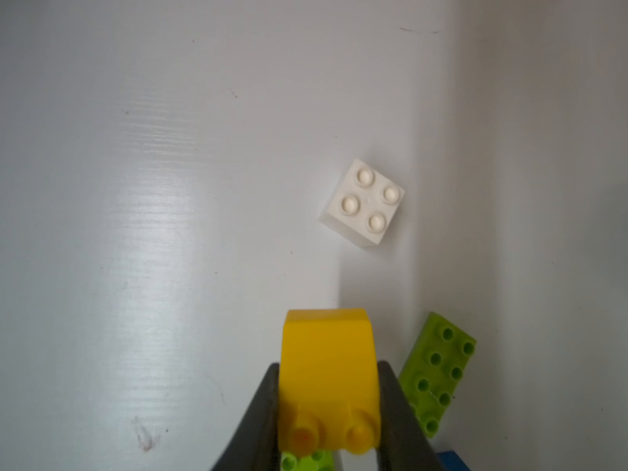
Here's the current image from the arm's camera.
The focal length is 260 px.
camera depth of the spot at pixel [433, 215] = 17.4 centimetres
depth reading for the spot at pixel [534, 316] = 18.0 centimetres
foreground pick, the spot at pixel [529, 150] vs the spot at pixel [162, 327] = the spot at pixel [162, 327]
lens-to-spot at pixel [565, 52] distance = 19.5 centimetres
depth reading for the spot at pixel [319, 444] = 7.7 centimetres
